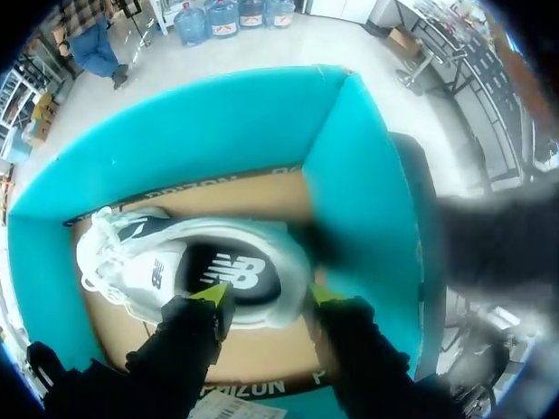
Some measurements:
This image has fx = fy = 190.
**Guess how far pixel column 380, row 143 is from the lens.**
Approximately 8 centimeters.

**what is distance of pixel column 318, row 290 to the camera**
Approximately 10 centimeters.

**Please report the distance between the lens and pixel column 212, row 172.**
Approximately 18 centimeters.

**How far off is pixel column 362, row 70 from whoever took this picture?**
Approximately 124 centimeters.

**Range to pixel column 243, row 297?**
Approximately 15 centimeters.

**Tell me the distance from the viewpoint to pixel column 283, row 197.**
Approximately 22 centimeters.

**Find the depth of pixel column 127, row 316.**
Approximately 17 centimeters.

**what is distance between pixel column 127, row 316 and pixel column 318, row 290**
Approximately 27 centimeters.

